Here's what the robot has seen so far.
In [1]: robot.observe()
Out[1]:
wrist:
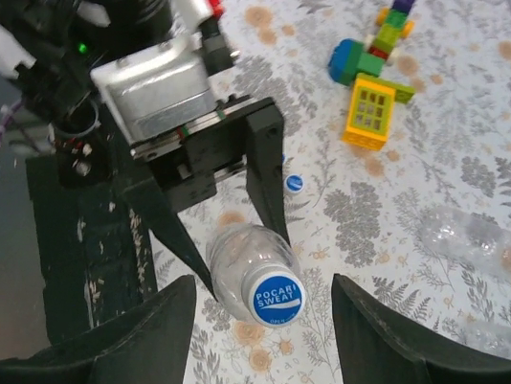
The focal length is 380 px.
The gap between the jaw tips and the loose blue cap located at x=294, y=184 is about 406 millimetres.
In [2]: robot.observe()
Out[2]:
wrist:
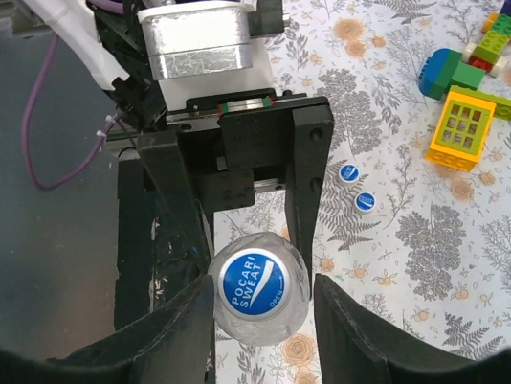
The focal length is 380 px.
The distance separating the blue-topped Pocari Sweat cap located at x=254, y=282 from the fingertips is 4 millimetres.
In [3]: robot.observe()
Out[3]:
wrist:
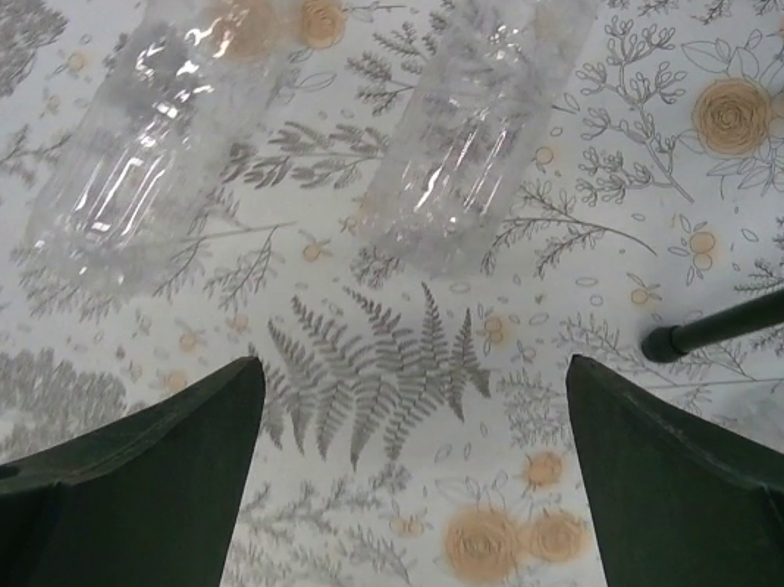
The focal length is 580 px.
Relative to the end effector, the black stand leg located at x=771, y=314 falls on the right.
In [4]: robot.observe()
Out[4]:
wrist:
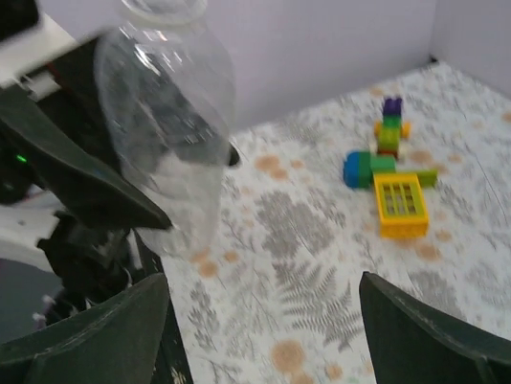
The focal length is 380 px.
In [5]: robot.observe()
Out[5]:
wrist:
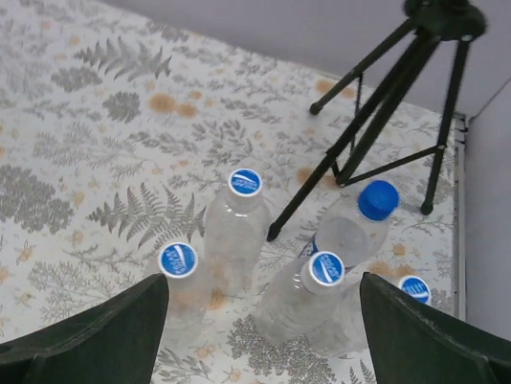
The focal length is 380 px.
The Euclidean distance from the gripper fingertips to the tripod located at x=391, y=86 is 296 millimetres.
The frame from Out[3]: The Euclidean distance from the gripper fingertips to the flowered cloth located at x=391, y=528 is 208 millimetres.
